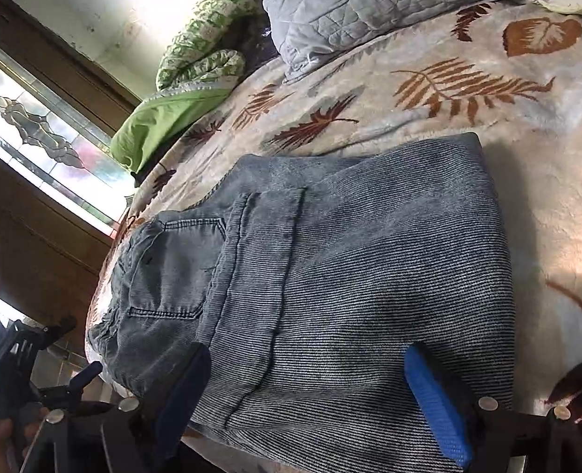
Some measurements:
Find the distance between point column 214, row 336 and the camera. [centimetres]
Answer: 18.1 cm
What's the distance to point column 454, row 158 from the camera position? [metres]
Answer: 0.136 m
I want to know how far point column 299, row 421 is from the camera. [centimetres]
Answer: 10.9 cm
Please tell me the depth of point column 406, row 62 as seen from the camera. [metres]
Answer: 0.285 m
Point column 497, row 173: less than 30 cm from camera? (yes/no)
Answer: yes
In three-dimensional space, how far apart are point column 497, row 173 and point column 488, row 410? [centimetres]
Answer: 13.4 cm
